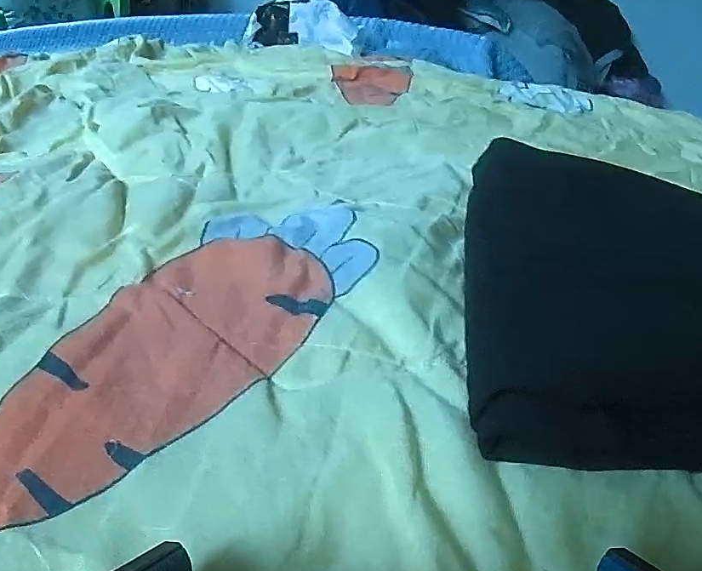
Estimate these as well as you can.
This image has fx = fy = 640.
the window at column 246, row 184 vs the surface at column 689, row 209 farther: not visible
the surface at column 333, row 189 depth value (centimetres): 37.0
